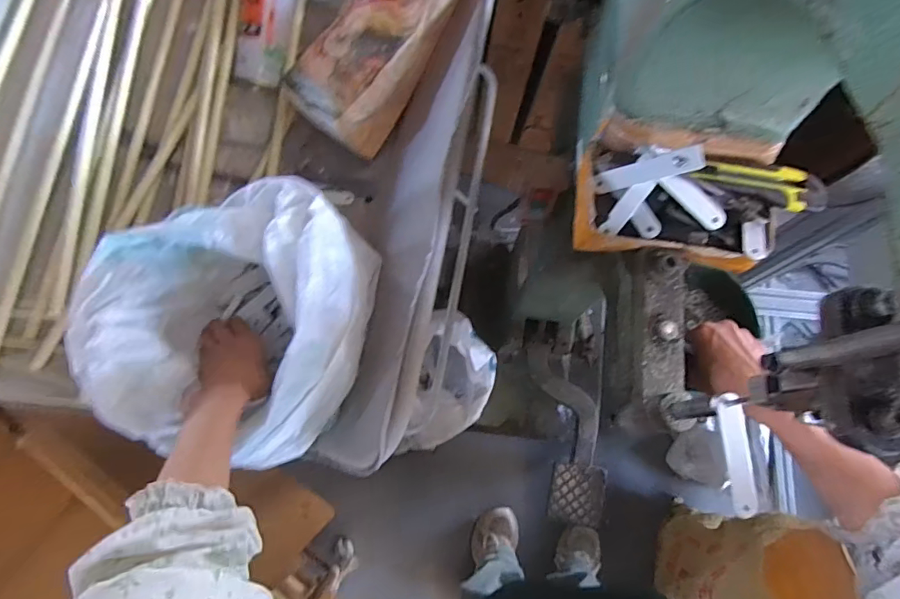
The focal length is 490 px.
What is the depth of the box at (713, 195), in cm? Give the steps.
Edges: (576, 165), (825, 201)
Actual size ≈ 23.7 cm
Apparent size = sqrt((825 - 576)^2 + (201 - 165)^2) = 252 px
Distance from the camera = focal length * actual size / apparent size = 490 * 23.7 / 252 = 46.1 cm
